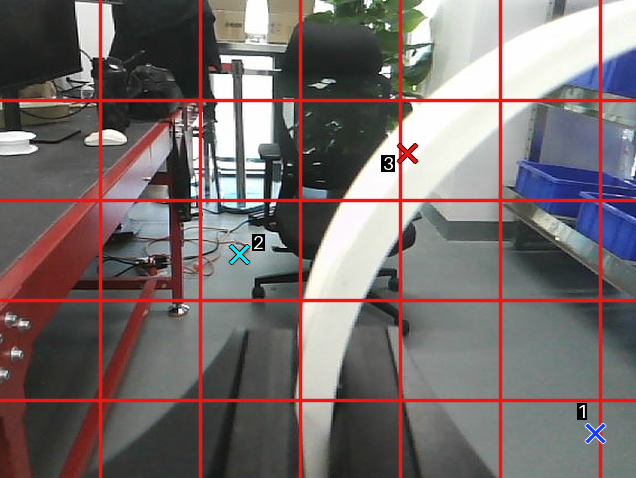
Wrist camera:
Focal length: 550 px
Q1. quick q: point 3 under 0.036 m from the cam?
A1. No.

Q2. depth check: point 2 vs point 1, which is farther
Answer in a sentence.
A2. Point 2 is the more distant one.

